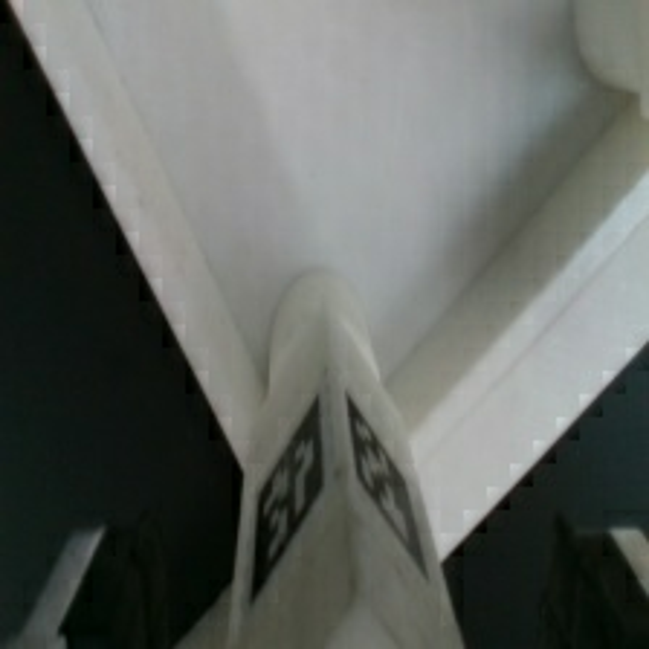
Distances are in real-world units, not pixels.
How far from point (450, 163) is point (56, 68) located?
0.111 meters

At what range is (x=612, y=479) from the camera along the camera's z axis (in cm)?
17.8

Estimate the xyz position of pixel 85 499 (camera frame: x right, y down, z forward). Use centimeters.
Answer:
(-8.7, 3.6, 16.4)

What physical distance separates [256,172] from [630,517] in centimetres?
16.4

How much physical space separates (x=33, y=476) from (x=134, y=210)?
82 mm

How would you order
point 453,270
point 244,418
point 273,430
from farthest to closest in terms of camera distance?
point 453,270
point 244,418
point 273,430

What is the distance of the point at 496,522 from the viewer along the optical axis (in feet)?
0.583

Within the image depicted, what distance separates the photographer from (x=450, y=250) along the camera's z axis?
0.503ft

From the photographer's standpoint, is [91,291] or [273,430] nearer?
[273,430]

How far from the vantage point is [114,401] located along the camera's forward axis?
0.157m

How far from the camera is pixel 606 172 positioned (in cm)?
13.7

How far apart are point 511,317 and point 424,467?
0.036 meters

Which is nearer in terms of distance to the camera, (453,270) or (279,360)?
(279,360)

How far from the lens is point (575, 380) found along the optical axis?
13.6cm

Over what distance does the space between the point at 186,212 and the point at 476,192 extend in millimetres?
94

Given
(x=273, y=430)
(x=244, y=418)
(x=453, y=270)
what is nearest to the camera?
(x=273, y=430)

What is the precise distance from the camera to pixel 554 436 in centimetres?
13.9

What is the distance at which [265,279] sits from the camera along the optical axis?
0.151 metres

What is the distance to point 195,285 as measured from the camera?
134 millimetres

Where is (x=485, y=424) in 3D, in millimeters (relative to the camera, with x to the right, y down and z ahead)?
(47, 18, 137)

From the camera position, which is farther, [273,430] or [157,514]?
[157,514]

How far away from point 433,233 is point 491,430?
40 mm

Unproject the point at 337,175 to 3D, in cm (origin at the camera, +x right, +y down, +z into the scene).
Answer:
(0.3, -2.6, 14.6)
